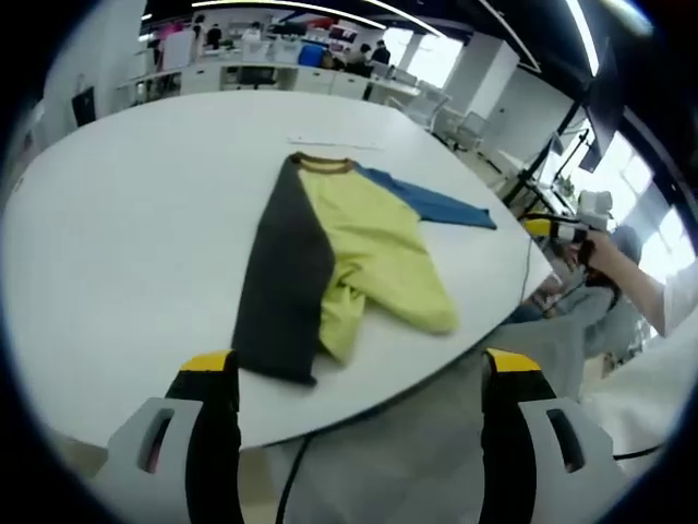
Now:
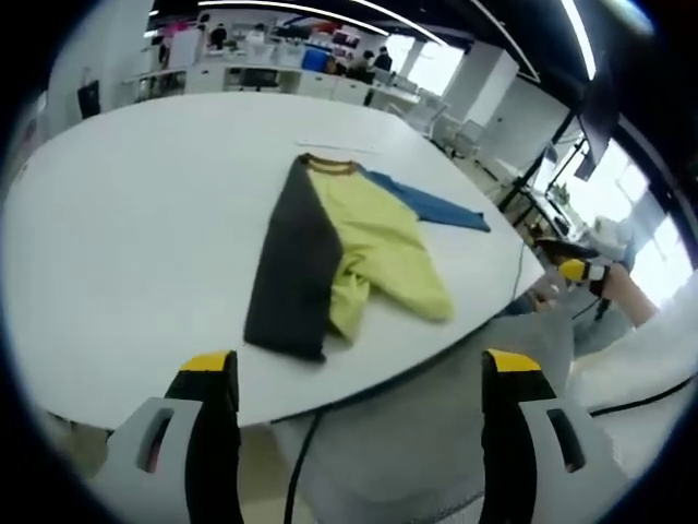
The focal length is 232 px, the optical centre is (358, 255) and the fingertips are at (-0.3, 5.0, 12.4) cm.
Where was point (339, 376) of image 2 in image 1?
[332, 398]
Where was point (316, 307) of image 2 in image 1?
[305, 326]
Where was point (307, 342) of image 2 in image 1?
[293, 367]
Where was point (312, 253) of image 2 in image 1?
[302, 263]
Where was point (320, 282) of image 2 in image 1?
[310, 295]
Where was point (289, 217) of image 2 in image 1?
[279, 222]
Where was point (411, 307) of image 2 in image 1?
[411, 320]
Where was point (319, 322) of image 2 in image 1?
[308, 343]
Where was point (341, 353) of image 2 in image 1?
[335, 373]
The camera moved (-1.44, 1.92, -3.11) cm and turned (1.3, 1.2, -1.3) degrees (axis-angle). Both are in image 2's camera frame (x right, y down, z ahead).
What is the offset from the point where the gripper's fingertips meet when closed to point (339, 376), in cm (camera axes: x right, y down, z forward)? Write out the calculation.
Match in image 1: (332, 398)
Lens distortion: too large to triangulate
Depth by eye ~ 24.0 cm
Right of the camera ~ -2.2 cm
Down from the camera ~ 13.8 cm
Offset = (right, down, depth) - fingertips = (-2.2, 13.8, 24.0) - (-0.3, 5.0, 12.4) = (-1.9, 8.8, 11.6) cm
Would the fingertips close on that exact spot? no
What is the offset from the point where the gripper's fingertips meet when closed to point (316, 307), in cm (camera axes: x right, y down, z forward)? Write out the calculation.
Match in image 1: (305, 326)
Lens distortion: too large to triangulate
Depth by eye ~ 26.0 cm
Right of the camera = (x - centre x) * depth / focal length = (316 - 358) * 26.0 / 232 = -4.7 cm
Down from the camera = (y - centre y) * depth / focal length = (307 - 255) * 26.0 / 232 = 5.8 cm
Offset = (right, down, depth) - fingertips = (-4.7, 5.8, 26.0) - (-0.3, 5.0, 12.4) = (-4.4, 0.8, 13.6) cm
Would the fingertips close on that exact spot? no
